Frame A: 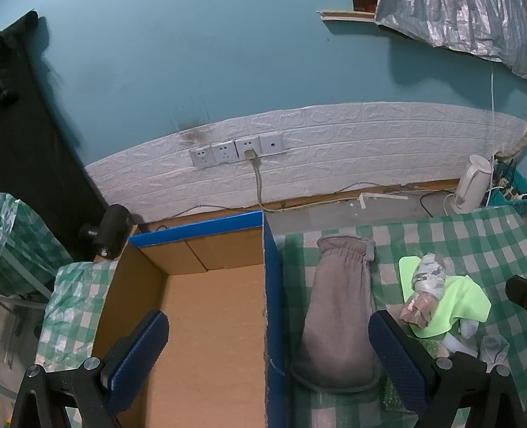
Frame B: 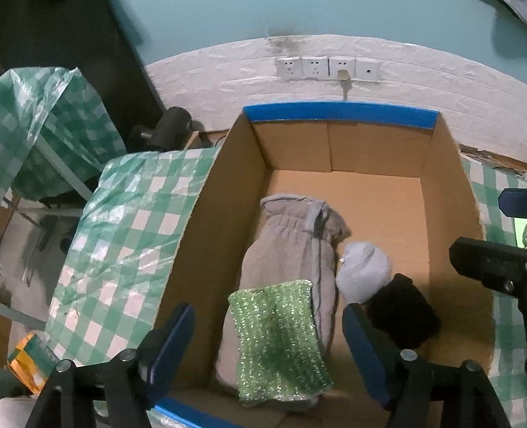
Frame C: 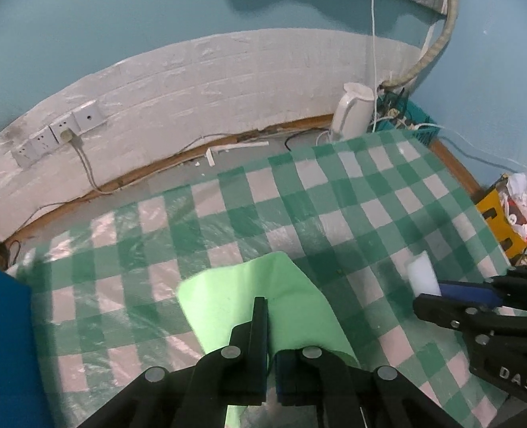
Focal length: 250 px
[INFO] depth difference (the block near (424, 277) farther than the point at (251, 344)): 5 centimetres
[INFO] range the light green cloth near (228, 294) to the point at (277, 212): 13 centimetres
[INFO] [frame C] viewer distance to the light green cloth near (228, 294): 14 centimetres
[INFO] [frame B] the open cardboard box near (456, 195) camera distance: 17 centimetres
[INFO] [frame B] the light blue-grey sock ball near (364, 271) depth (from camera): 20 centimetres
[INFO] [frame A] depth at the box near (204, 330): 32 centimetres
